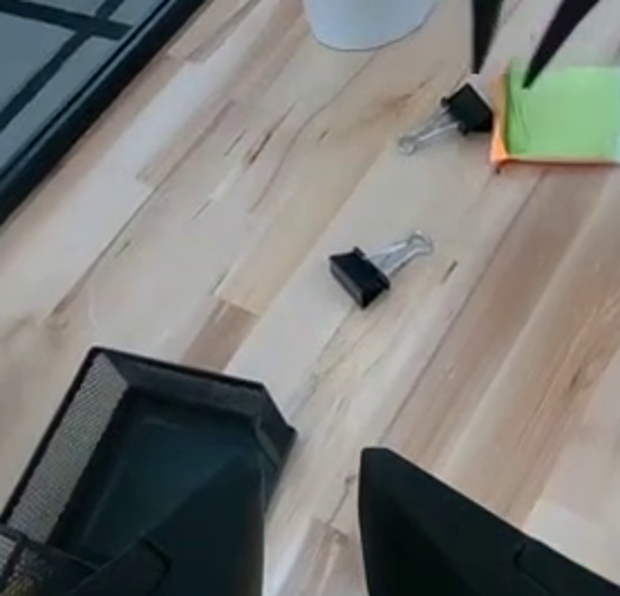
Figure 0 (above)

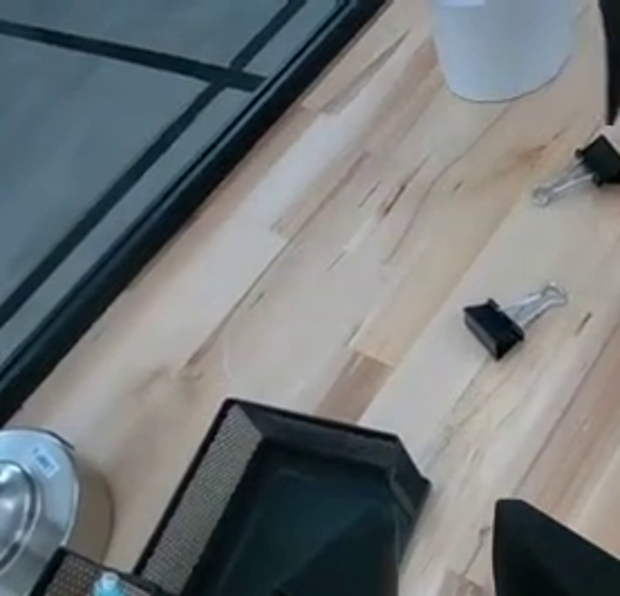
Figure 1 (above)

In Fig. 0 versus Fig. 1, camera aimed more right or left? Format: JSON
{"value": "right"}
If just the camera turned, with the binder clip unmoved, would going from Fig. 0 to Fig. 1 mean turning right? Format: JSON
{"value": "no"}
